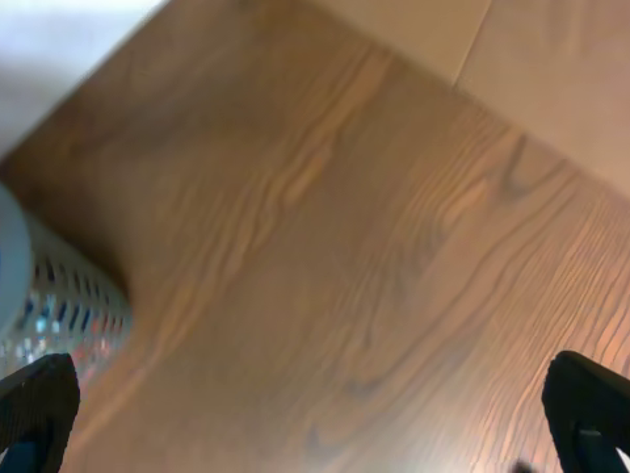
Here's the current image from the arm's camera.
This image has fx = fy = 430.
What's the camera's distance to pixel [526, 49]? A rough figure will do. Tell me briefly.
The camera sees pixel [526, 49] at a depth of 46 cm.
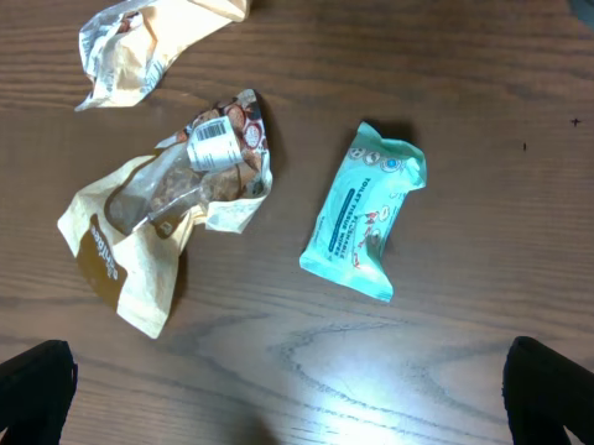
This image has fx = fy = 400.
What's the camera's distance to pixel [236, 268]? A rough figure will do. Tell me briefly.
The camera sees pixel [236, 268] at a depth of 35 cm.
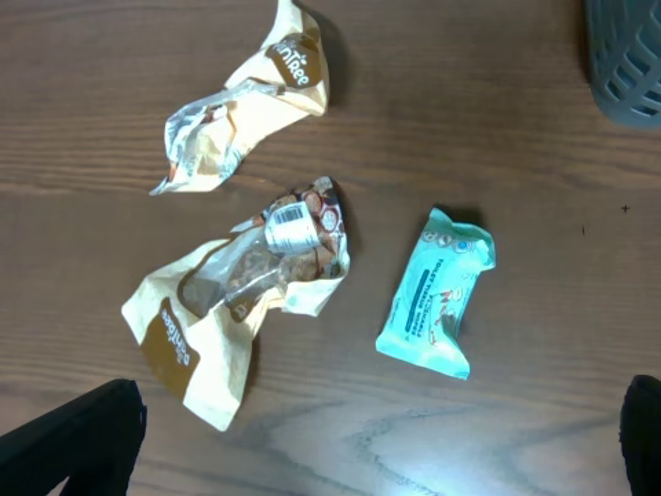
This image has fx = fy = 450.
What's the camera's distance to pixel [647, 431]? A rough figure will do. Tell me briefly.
The camera sees pixel [647, 431] at a depth of 8 cm.
